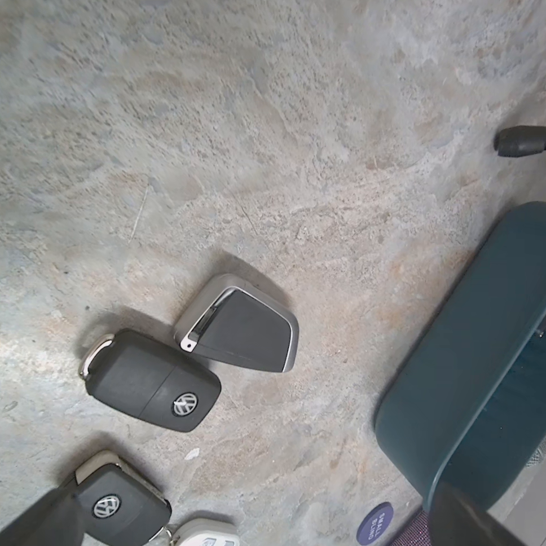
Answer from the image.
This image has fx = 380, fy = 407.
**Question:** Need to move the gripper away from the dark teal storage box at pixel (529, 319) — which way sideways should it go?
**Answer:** left

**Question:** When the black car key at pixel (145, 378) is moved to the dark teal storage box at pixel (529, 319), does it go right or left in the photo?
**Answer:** right

